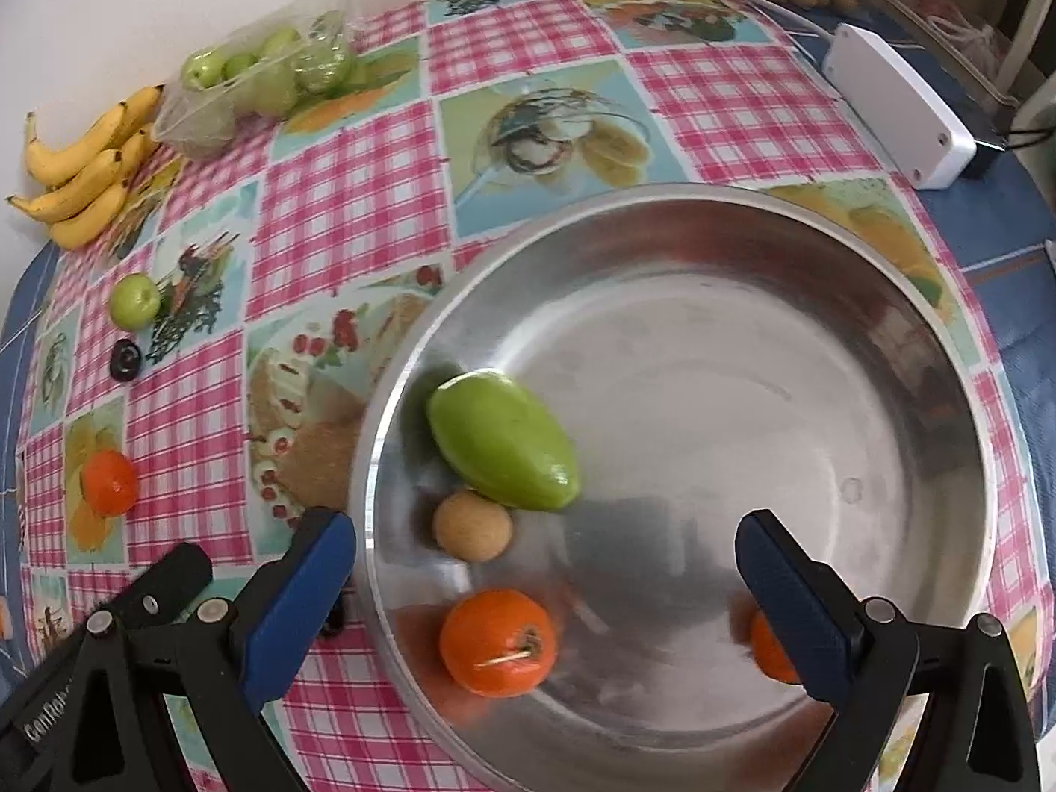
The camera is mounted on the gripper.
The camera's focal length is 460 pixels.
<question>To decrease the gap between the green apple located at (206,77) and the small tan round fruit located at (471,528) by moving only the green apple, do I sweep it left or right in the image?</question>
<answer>right</answer>
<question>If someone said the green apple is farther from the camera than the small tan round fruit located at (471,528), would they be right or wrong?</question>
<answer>right</answer>
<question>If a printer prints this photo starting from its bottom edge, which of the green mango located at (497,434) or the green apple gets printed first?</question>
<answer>the green mango</answer>
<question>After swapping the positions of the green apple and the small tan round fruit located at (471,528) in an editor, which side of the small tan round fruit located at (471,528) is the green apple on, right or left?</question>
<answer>right</answer>
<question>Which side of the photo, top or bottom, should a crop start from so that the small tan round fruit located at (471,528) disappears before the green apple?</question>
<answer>bottom</answer>
